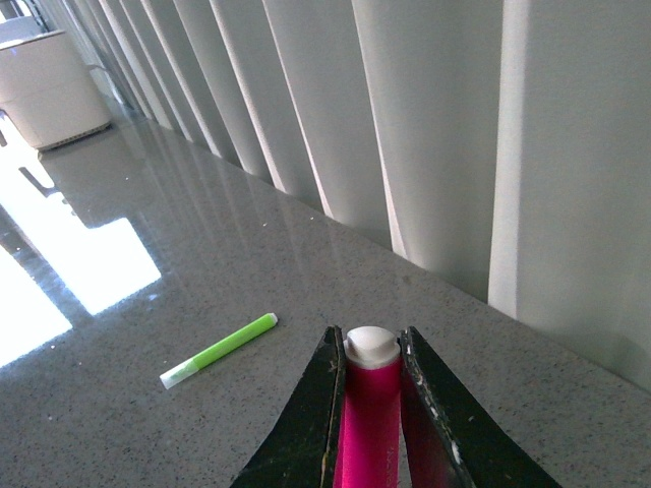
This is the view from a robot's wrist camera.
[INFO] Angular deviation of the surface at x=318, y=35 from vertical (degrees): 3 deg
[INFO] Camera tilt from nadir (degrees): 56 deg
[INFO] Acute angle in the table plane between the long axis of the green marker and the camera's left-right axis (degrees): 32 deg
